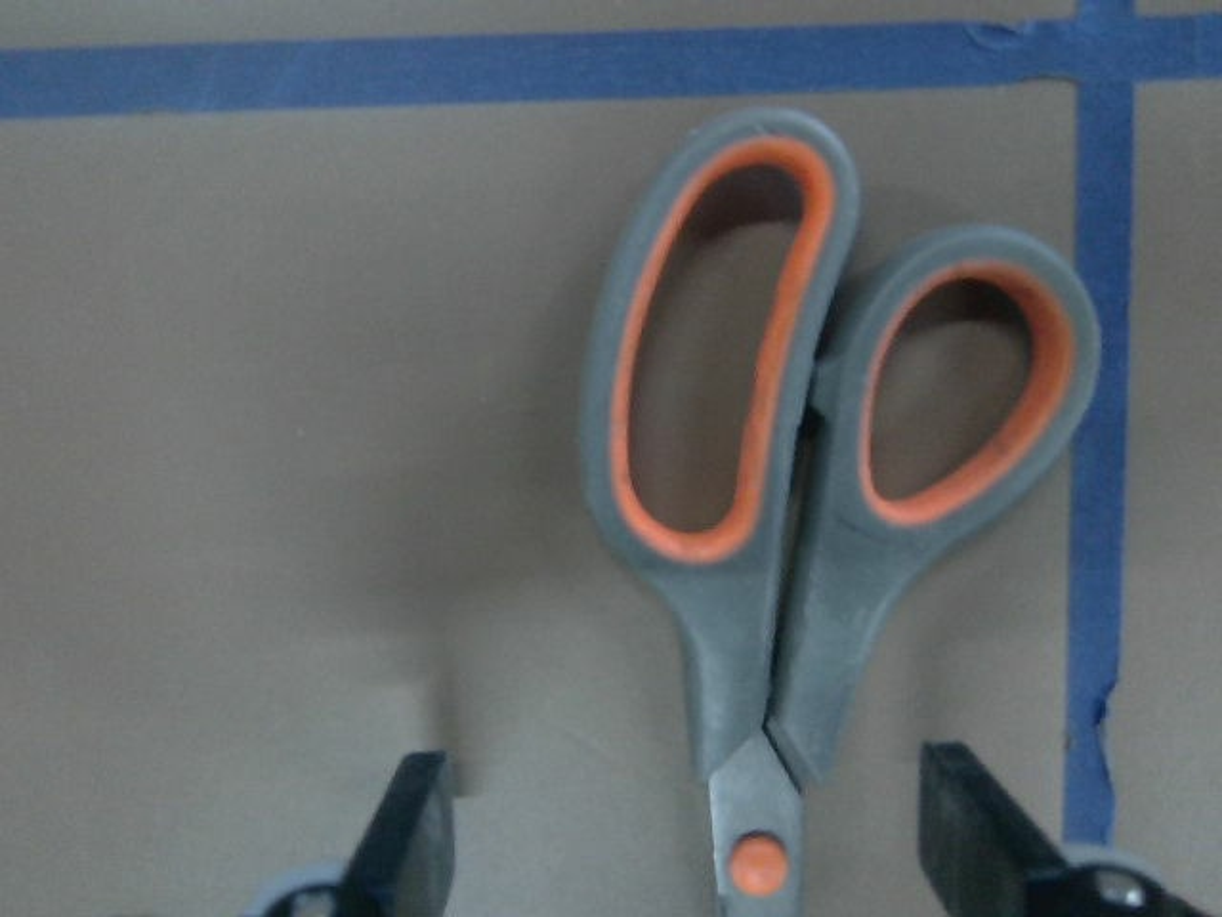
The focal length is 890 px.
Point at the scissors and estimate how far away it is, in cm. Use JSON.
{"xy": [778, 602], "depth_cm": 14.5}
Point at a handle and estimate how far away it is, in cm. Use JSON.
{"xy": [718, 574], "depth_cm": 14.0}
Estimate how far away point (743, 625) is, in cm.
14.2
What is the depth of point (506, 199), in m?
0.141
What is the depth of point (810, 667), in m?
0.145
